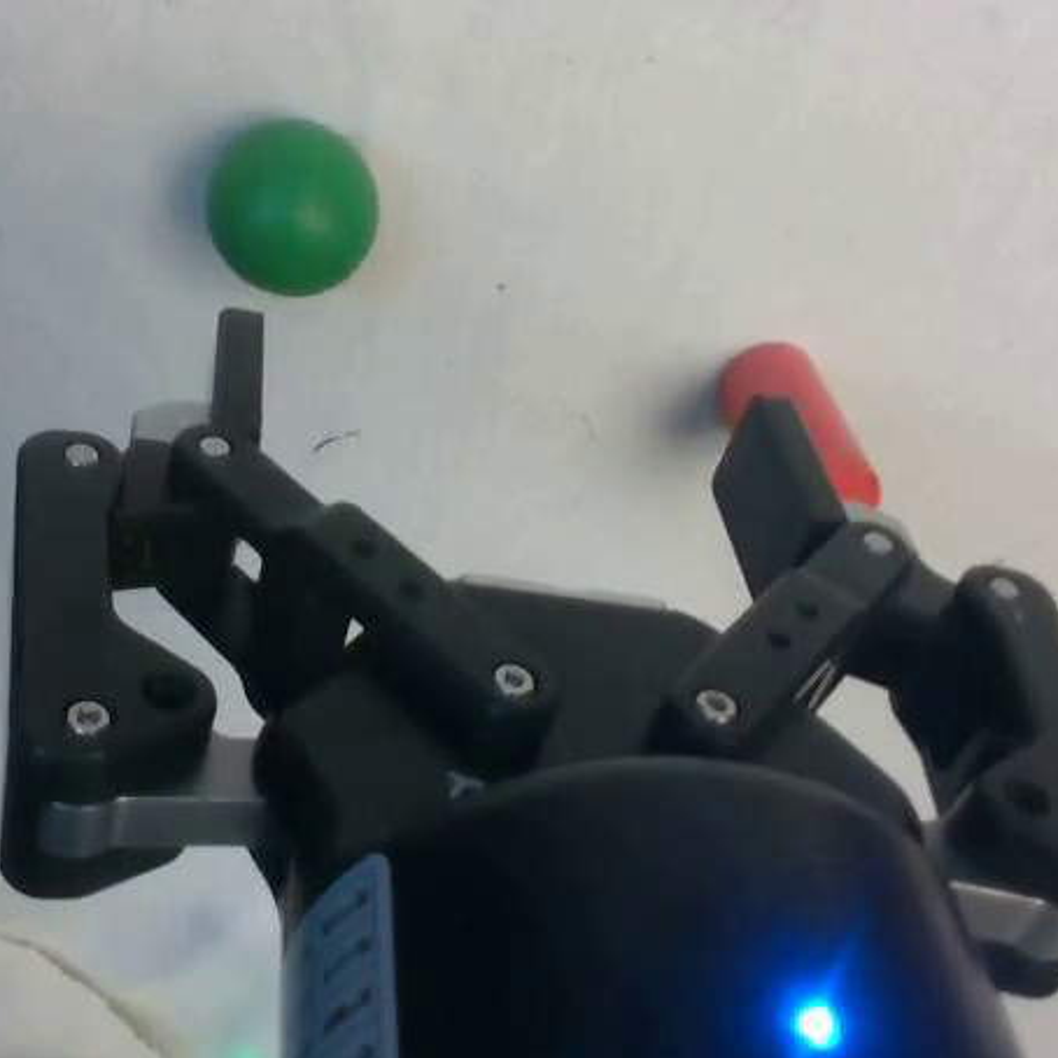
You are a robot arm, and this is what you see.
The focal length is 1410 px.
The real-world width of the green ball is close to 4.3 cm.
The distance from the camera to the green ball is 34.9 cm.
